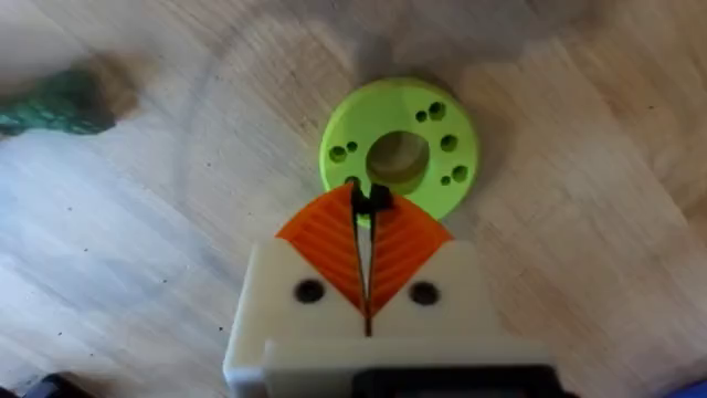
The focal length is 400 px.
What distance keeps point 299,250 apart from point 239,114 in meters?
0.112

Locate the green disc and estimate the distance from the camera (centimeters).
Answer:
(400, 148), 24.2 centimeters

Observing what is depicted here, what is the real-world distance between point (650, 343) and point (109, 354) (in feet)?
1.350

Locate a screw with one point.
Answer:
(369,199)

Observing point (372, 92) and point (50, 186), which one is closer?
point (372, 92)

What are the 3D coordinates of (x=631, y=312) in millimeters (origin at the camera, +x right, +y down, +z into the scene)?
(204, 89, 303)

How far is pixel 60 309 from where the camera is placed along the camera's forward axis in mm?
284

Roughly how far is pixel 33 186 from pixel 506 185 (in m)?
0.295

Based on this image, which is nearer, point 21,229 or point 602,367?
point 21,229

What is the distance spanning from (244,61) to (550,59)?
0.172 m

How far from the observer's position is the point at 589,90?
23.8 cm

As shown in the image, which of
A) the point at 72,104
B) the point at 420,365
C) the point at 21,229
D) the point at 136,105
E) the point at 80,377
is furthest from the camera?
the point at 80,377

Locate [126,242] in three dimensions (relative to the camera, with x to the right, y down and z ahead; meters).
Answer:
(-0.152, 0.032, 0.265)

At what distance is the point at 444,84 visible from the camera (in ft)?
0.766

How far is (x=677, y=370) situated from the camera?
0.326m

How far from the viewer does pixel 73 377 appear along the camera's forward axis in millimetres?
307

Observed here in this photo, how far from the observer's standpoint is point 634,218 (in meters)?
0.273

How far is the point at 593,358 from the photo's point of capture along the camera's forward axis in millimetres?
319

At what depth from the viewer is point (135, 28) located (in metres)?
0.215
